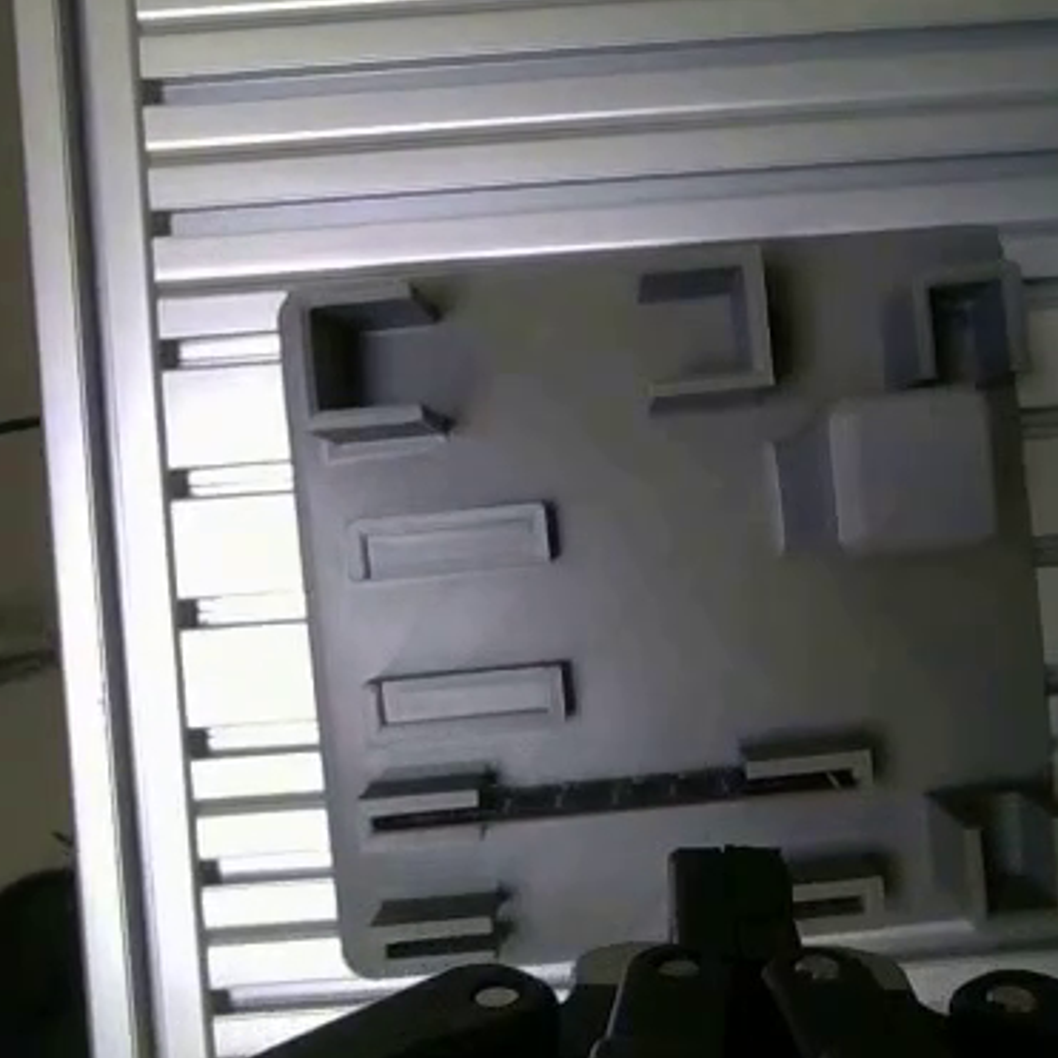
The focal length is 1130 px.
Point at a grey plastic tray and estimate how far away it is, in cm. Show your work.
Position in the image: (668, 548)
Edge pixels: (313, 632), (1032, 569)
Apparent span = sqrt((1032 - 313)^2 + (632 - 569)^2) = 722 px
Real span ≈ 21.5 cm
Depth = focal length * real span / apparent span = 1130 * 21.5 / 722 = 33.6 cm
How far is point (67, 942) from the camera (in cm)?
113.9
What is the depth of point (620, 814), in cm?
33.4
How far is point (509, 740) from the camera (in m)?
0.33
